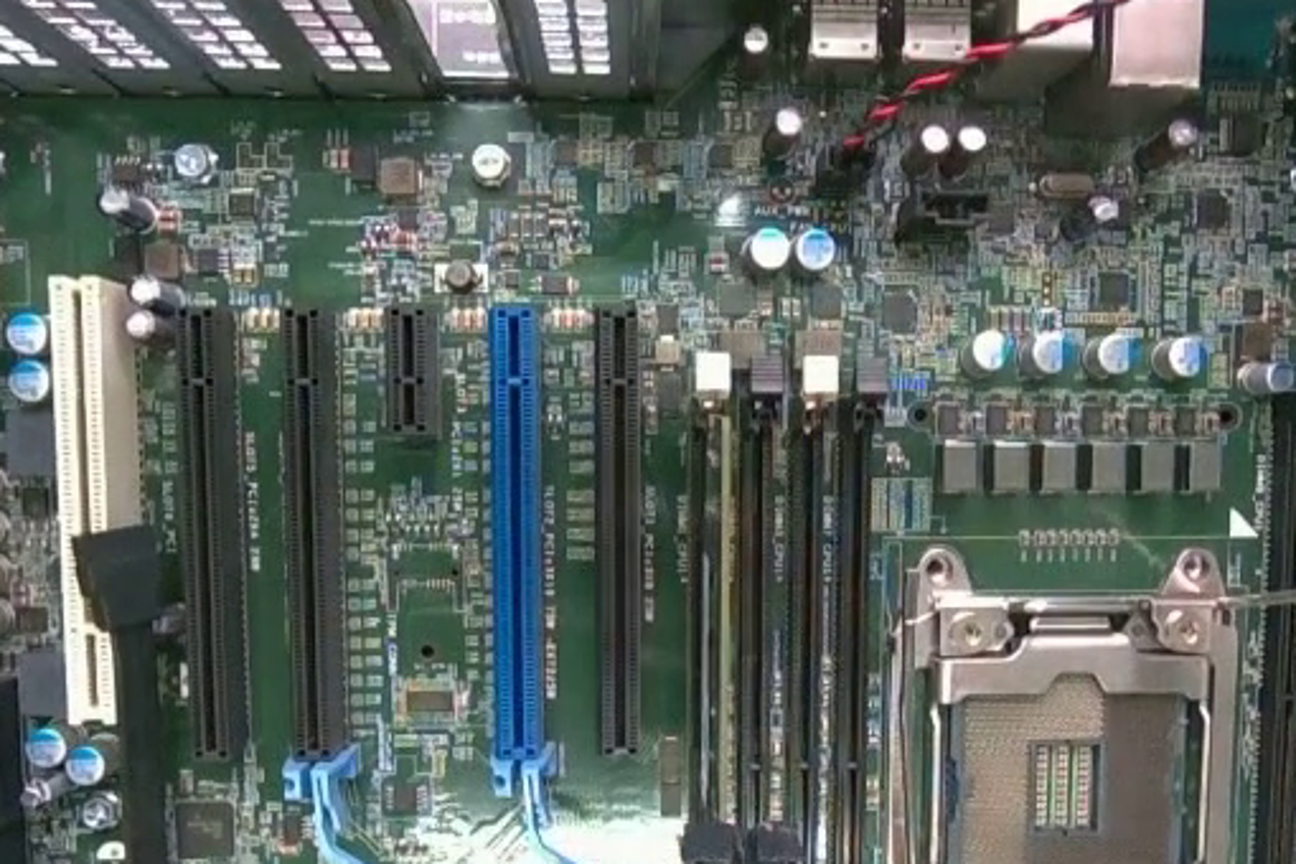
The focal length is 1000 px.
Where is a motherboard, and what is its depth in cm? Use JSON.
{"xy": [616, 473], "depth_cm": 20.4}
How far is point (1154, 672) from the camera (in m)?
0.21
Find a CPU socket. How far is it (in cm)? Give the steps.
Position in the image: (1078, 733)
Endpoints: (913, 771), (1236, 771)
Size in pixels = 1236 − 913 = 323 px
True size ≈ 7.2 cm
Distance from the camera = focal length × true size / size in pixels = 1000 × 7.2 / 323 = 22.3 cm
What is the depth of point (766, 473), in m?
0.21
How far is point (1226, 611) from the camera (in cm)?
21.2
